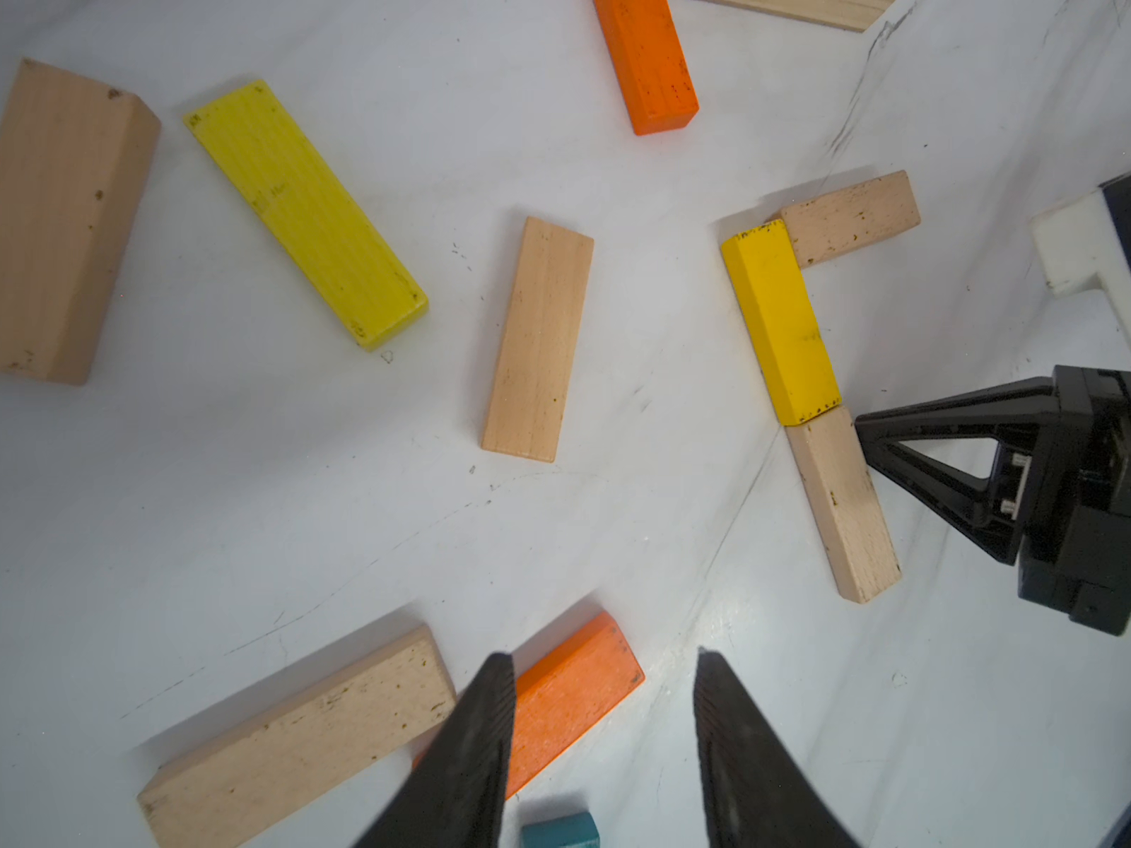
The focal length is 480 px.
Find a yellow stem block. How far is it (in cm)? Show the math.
Position in the image: (266, 157)
Edge pixels: (276, 236), (343, 186)
Span in pixels = sqrt((343 - 276)^2 + (236 - 186)^2) = 84 px
Physical span ≈ 2.8 cm
Depth = focal length * physical span / span in pixels = 480 * 2.8 / 84 = 16.0 cm
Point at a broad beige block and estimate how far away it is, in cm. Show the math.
Position in the image: (846, 507)
Edge pixels: (816, 417), (875, 596)
Span in pixels = sqrt((875 - 816)^2 + (596 - 417)^2) = 188 px
Physical span ≈ 8.8 cm
Depth = focal length * physical span / span in pixels = 480 * 8.8 / 188 = 22.5 cm
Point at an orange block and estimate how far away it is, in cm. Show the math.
Position in the image: (638, 33)
Edge pixels: (615, 70), (681, 50)
Span in pixels = sqrt((681 - 615)^2 + (70 - 50)^2) = 69 px
Physical span ≈ 3.1 cm
Depth = focal length * physical span / span in pixels = 480 * 3.1 / 69 = 21.6 cm
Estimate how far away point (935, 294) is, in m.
0.280
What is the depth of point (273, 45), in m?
0.177
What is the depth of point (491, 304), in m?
0.197
